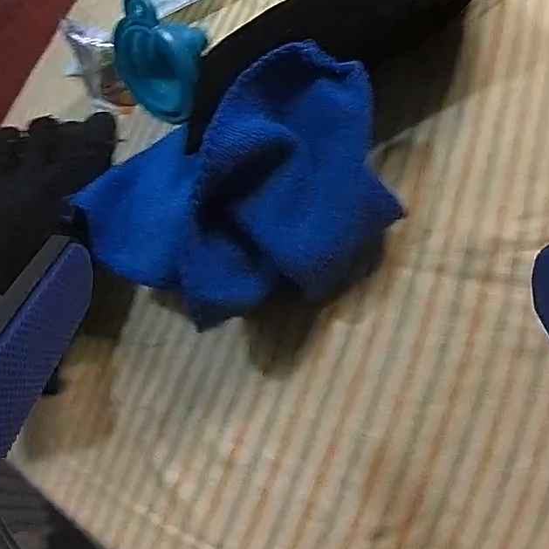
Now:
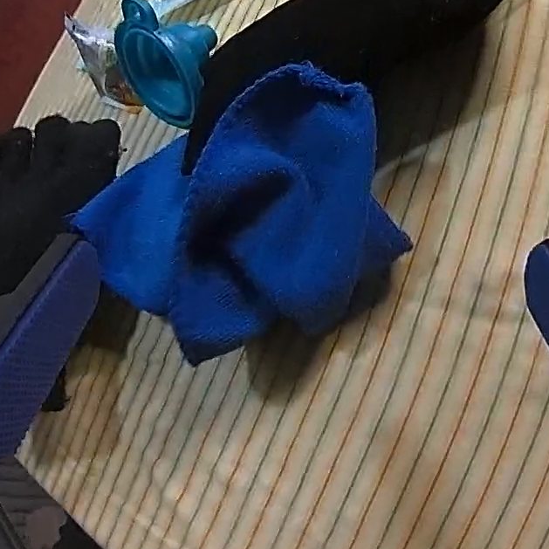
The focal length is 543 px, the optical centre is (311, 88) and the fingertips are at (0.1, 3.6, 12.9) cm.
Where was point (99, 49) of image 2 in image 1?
[95, 49]
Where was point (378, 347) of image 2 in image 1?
[375, 314]
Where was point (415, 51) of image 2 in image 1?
[399, 47]
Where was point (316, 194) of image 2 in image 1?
[315, 165]
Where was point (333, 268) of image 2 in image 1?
[334, 233]
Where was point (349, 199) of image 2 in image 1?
[346, 171]
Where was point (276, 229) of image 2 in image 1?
[279, 196]
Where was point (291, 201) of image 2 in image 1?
[293, 169]
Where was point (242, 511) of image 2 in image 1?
[244, 488]
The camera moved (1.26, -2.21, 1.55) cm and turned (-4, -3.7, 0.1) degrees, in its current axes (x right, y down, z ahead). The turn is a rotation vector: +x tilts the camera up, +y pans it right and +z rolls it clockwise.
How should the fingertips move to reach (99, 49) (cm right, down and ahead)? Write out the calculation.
In image 1: (95, 49)
Lens distortion: noticeable, but triangulation still works here
Corrected for the turn = (95, 49) rotated by (4, 3.7, -0.1) degrees = (133, 12)
Parallax in y = 12 - 49 = -37 px
Pixels from centre = 12 - 88 = -76 px
Depth = (focal length * move down - pixels from centre * move ahead) / parallax = (543 * (-2.21) - (-76) * 1.55) / (-37) = (-1200.03 - (-117.8)) / (-37) = -1082.23 / (-37) = 29.2 cm
Right of the camera: about -12.1 cm
Down from the camera: about -2.3 cm
Offset = (right, down, depth) - fingertips = (-12.1, -2.3, 29.2) - (0.1, 3.6, 12.9) = (-12.2, -5.9, 16.3) cm
Is that point where the fingertips would close? no
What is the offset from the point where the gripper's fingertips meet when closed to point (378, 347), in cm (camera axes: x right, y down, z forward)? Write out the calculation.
In image 1: (375, 314)
Lens distortion: too large to triangulate
Estimated depth: about 18.2 cm
Right of the camera: about 2.4 cm
Down from the camera: about 9.5 cm
Offset = (right, down, depth) - fingertips = (2.4, 9.5, 18.2) - (0.1, 3.6, 12.9) = (2.3, 5.9, 5.3) cm
Is that point where the fingertips would close? no
